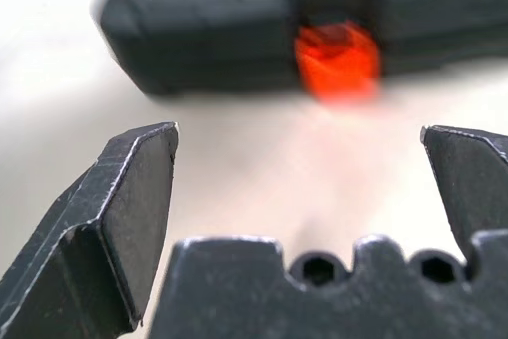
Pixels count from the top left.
[request] width check, the small orange latch vs 4 inches: is it wider
[reply] no
[request] What depth does the camera see the small orange latch at, in inches? Roughly is fine.
[reply] Looks like 7 inches.
